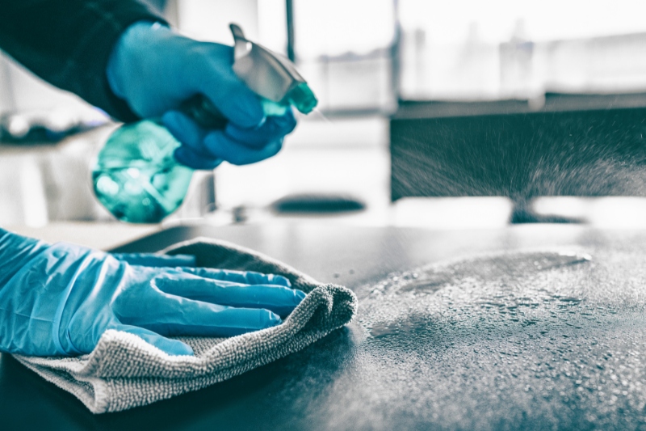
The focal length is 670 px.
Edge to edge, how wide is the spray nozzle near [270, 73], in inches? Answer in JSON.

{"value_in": 1.5}

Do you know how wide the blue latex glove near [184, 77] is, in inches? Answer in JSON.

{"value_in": 3.7}

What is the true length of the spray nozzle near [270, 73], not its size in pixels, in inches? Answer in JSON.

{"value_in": 3.7}

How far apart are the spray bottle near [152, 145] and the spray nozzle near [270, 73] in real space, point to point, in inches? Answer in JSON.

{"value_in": 6.1}

